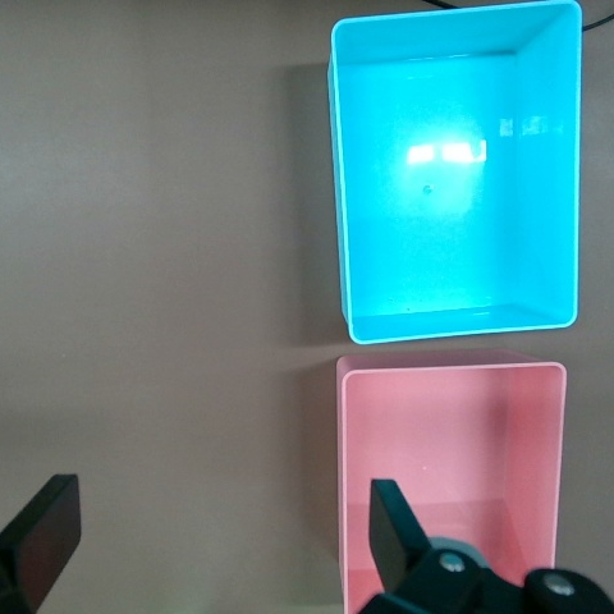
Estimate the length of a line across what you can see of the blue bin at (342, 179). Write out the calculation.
Physical size: about 24.7 cm
Edge pixels: (334, 180), (579, 164)
Size in the image = sqrt((579 - 334)^2 + (180 - 164)^2) = 246 px
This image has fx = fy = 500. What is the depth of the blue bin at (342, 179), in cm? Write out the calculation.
Depth = focal length * physical size / size in the image = 500 * 24.7 / 246 = 50.2 cm
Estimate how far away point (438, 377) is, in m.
0.629
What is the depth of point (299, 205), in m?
0.597
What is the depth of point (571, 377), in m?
0.627
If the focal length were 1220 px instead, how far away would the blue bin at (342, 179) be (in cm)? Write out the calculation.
Depth = focal length * physical size / size in the image = 1220 * 24.7 / 246 = 122.5 cm
